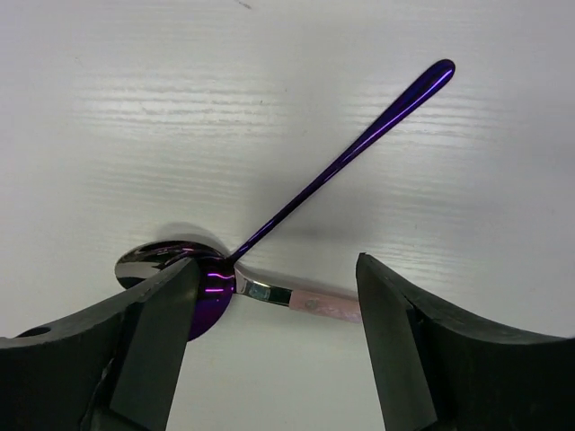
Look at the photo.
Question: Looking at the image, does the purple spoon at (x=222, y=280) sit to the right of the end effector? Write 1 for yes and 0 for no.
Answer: 0

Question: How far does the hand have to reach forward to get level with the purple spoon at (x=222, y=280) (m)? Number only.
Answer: 0.021

